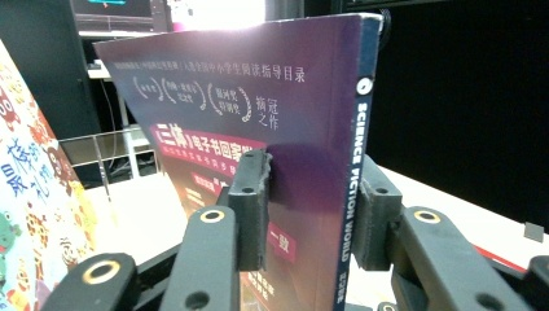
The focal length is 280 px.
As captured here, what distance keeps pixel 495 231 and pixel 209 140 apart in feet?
1.489

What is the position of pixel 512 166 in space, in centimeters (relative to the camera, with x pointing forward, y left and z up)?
(106.1, -90.1, -3.8)

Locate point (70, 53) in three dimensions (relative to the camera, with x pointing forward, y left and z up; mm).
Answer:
(1329, 977, 489)

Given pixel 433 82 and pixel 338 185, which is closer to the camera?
pixel 338 185

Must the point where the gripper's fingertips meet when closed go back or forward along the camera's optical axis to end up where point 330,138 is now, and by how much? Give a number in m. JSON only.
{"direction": "back", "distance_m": 0.039}

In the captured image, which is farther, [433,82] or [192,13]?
[192,13]

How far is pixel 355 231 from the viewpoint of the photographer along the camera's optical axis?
8.3cm

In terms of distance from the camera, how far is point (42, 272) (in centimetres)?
21.9

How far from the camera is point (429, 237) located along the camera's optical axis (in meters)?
0.062

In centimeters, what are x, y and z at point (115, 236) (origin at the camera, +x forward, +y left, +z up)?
(39.0, 22.2, -11.2)

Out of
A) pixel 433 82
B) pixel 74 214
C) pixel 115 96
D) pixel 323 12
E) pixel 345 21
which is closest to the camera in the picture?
pixel 345 21

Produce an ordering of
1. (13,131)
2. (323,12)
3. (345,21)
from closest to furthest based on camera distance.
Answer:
1. (345,21)
2. (13,131)
3. (323,12)

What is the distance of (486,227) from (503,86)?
2.938 feet

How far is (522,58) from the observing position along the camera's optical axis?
38.39 inches

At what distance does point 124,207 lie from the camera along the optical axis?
45.2 cm

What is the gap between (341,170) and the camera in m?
0.075

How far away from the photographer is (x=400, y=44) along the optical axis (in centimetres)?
136.2

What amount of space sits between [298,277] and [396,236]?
58 mm

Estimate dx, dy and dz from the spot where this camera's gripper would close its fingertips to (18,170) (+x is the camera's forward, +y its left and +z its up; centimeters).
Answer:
(12.9, 23.3, -0.5)

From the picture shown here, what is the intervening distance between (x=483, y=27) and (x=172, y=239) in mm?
1293

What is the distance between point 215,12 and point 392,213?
2004 millimetres

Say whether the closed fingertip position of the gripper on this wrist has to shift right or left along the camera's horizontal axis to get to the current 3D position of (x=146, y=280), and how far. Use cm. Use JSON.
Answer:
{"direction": "left", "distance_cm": 3.9}

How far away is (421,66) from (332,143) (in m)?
1.441

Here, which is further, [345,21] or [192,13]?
[192,13]

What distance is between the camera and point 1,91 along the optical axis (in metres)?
0.270

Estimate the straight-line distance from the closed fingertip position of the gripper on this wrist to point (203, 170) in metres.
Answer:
0.089

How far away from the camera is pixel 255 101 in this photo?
9.5 cm
